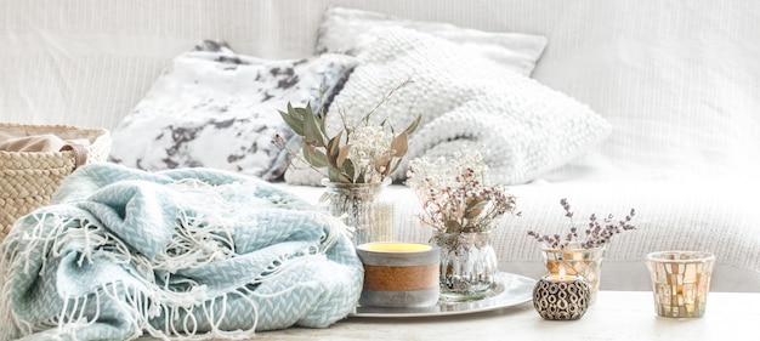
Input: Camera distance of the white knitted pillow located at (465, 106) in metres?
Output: 2.73
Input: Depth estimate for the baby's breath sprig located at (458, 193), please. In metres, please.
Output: 1.85
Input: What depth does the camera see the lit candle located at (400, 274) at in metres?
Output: 1.80
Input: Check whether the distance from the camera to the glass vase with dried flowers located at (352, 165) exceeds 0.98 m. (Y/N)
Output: Y
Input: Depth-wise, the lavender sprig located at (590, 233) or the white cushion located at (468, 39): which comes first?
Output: lavender sprig
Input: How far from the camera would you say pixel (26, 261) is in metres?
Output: 1.70
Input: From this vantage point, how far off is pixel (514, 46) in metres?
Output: 3.11
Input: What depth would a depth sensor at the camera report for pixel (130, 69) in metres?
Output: 3.24
